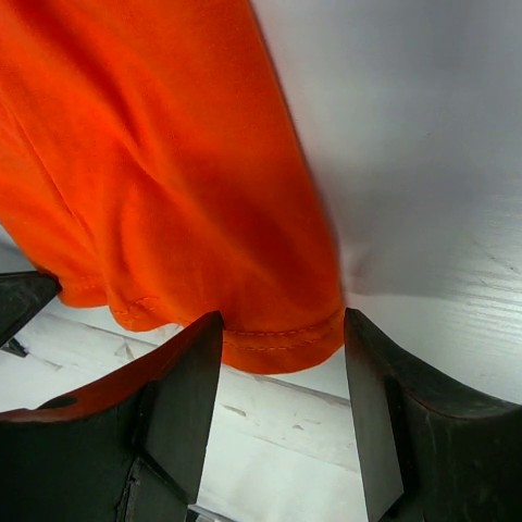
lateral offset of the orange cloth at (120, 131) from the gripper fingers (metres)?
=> 0.050 metres left.
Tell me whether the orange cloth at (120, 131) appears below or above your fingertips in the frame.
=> Above.
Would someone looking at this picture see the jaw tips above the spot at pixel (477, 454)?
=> Yes.
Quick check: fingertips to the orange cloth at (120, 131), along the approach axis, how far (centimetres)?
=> About 3.7 centimetres.
